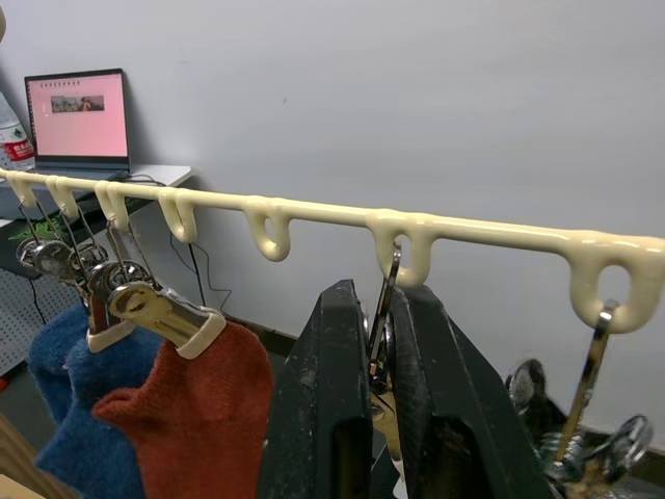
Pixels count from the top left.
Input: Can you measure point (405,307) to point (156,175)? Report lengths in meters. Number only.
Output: 0.962
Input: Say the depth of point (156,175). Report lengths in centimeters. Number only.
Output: 92.9
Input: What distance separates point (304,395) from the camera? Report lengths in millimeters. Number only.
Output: 65
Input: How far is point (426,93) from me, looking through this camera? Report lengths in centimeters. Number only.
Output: 63.1
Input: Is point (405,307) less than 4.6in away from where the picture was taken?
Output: yes
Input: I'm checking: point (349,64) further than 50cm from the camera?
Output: yes
